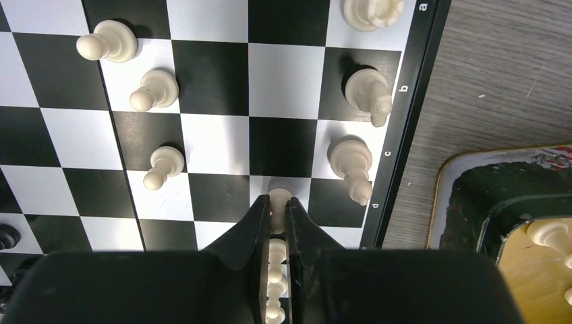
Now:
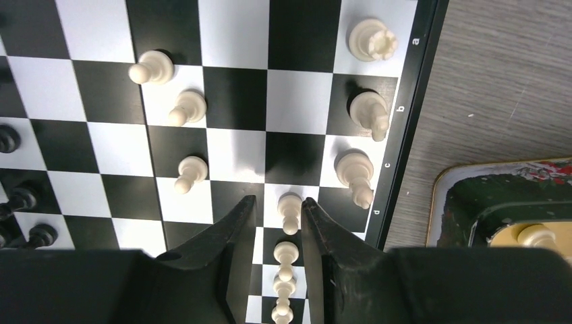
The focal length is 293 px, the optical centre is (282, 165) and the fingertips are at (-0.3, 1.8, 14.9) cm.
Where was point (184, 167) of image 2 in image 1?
[156, 159]
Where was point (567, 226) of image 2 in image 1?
out of view
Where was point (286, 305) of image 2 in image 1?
[276, 307]
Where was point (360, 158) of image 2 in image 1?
[357, 146]
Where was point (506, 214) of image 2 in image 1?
[523, 209]
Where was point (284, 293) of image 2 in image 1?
[274, 293]
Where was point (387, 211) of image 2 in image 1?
[387, 204]
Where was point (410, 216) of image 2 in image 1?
[411, 208]
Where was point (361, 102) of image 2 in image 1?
[359, 81]
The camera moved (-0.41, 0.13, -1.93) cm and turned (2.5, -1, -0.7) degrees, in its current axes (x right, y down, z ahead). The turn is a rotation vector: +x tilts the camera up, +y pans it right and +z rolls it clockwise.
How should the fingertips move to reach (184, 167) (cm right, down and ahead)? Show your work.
In image 1: (156, 159)
Lens distortion: small
Without the rotation = (156, 159) rotated by (-2.5, 1, 0.7) degrees = (162, 170)
Shift in x = 162 - 184 = -22 px
Pixels from centre = 162 - 282 = -120 px
Depth = (focal length * move right - pixels from centre * move ahead) / shift = (293 * (-0.41) - (-120) * (-1.93)) / (-22) = (-120.13 - 231.6) / (-22) = -351.73 / (-22) = 16.0 cm
Right of the camera = (x - centre x) * depth / focal length = (184 - 282) * 16.0 / 293 = -5.4 cm
Down from the camera = (y - centre y) * depth / focal length = (167 - 165) * 16.0 / 293 = 0.1 cm
Offset = (right, down, depth) - fingertips = (-5.4, 0.1, 16.0) - (-0.3, 1.8, 14.9) = (-5.1, -1.7, 1.1) cm
If I closed now, would that point be between the fingertips? no
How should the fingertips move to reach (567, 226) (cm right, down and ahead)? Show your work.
In image 1: out of view, so can't triangulate
Depth by eye ~ 19.0 cm
Right of the camera ~ 18.7 cm
Down from the camera ~ 4.0 cm
Offset = (right, down, depth) - fingertips = (18.7, 4.0, 19.0) - (-0.3, 1.8, 14.9) = (19.0, 2.2, 4.1) cm
If I closed now, would that point be between the fingertips? no
